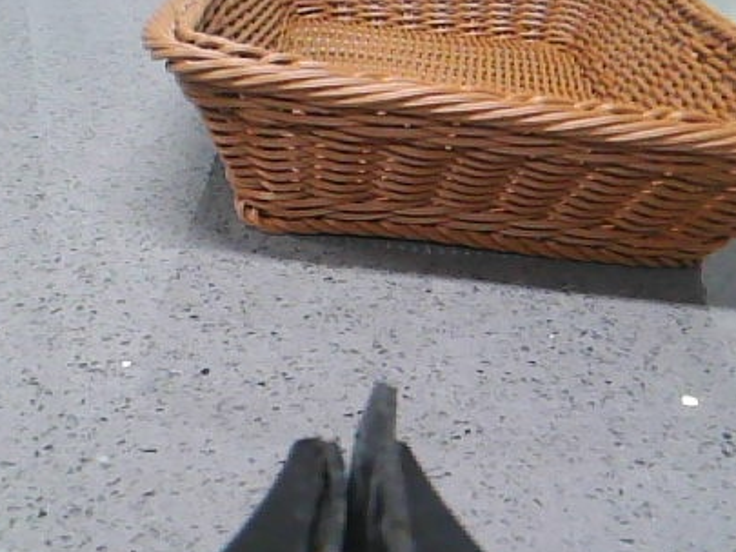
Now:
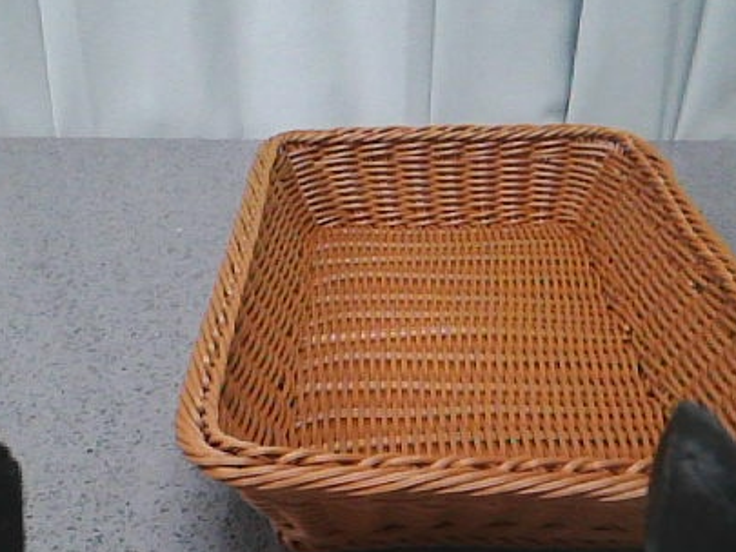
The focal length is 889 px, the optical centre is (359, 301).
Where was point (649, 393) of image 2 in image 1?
hidden
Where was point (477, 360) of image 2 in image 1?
hidden
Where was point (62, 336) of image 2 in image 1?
[12, 59]
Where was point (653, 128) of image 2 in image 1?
hidden
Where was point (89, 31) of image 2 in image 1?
out of view
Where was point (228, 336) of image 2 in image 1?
out of view
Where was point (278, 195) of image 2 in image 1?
out of view
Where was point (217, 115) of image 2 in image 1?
out of view
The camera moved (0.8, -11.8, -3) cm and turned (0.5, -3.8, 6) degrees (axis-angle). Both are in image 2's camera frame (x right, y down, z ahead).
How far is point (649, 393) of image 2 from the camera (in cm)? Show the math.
Same point in image 1: hidden, so can't triangulate
Depth by eye ~ 42.3 cm
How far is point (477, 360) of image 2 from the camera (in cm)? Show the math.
Same point in image 1: hidden, so can't triangulate
Depth by eye ~ 44.5 cm
